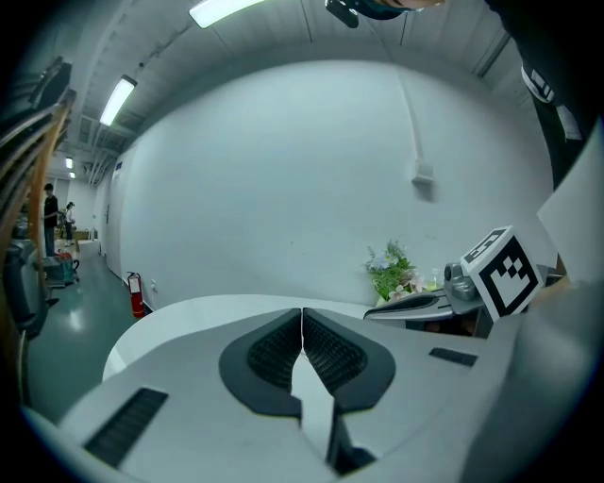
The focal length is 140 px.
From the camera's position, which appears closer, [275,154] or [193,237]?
[275,154]

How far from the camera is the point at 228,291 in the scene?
702mm

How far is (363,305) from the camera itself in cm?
54.8

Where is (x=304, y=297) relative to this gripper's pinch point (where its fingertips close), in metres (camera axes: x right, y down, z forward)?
(0.012, 0.212, 0.495)

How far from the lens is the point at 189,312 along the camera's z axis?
0.336 m

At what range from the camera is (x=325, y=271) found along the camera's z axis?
0.586 metres

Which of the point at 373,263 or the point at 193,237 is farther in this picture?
the point at 193,237

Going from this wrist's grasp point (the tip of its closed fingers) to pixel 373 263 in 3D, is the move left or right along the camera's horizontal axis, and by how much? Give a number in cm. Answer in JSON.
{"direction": "right", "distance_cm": 24.9}

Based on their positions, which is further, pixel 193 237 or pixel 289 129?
pixel 193 237

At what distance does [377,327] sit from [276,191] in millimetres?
643

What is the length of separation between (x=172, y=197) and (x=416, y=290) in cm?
145.7

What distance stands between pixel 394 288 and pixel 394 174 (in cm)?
45.6

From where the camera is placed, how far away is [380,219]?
0.532 metres

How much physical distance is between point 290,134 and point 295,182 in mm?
268

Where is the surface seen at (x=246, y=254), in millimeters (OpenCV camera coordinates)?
(-258, 81, 672)

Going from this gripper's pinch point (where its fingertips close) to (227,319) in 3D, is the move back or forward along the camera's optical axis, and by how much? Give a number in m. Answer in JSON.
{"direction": "forward", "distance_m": 0.250}

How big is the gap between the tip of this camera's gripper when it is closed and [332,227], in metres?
0.494

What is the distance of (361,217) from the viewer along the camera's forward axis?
1.805 feet

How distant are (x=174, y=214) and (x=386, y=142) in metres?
1.344

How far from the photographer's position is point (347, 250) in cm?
56.5

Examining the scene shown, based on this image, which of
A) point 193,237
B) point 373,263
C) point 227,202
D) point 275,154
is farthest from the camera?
point 193,237

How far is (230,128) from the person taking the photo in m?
0.709

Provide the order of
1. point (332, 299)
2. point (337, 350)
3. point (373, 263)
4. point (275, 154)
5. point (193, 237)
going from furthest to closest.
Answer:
point (193, 237) > point (275, 154) > point (332, 299) > point (373, 263) > point (337, 350)

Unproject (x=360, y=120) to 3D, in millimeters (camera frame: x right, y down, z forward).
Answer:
(291, -560, 538)

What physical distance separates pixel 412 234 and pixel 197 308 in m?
0.831

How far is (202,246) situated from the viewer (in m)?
0.746

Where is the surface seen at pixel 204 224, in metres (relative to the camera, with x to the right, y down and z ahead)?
(-0.553, -0.073, 0.742)
